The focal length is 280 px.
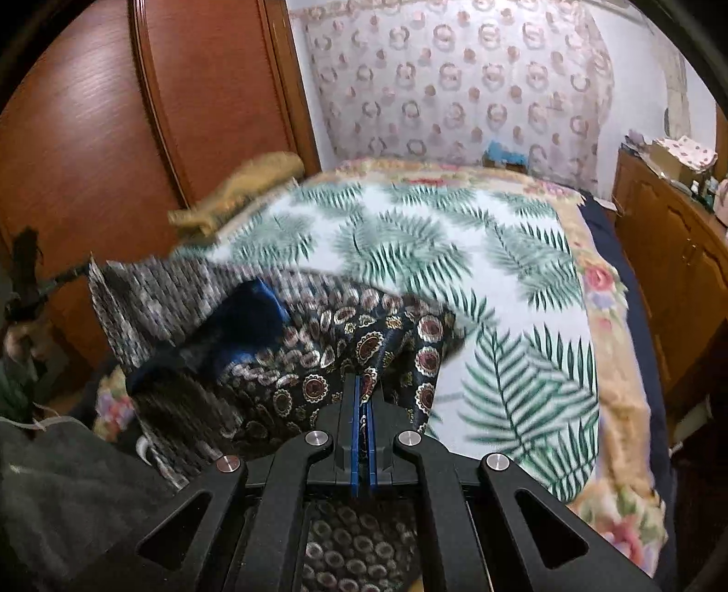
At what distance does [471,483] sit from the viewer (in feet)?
0.199

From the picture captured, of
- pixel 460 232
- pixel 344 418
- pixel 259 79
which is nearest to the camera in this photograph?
pixel 344 418

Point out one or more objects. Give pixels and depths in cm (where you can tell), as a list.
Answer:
- garment (363, 341)
- palm-leaf cover (455, 254): 35.3 cm

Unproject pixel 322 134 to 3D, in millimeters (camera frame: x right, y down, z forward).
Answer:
(-343, -1371, 2178)

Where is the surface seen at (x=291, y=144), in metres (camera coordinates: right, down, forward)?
(-0.359, -0.761, 1.280)

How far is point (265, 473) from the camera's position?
6.3cm

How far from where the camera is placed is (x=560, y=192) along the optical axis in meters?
1.064

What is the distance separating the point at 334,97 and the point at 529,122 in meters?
1.454

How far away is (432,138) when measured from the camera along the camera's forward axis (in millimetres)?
1834

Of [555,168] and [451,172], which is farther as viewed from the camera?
[555,168]

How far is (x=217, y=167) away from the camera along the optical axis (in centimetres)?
93.1

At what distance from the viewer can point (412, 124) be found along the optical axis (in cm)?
182.6

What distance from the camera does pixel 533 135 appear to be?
1.475 m

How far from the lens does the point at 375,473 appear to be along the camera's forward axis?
0.221ft

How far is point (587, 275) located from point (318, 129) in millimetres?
2264

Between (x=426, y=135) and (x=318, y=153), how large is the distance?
3.204ft

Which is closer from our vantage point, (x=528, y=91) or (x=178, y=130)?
(x=178, y=130)

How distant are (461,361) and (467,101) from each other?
200.0 cm
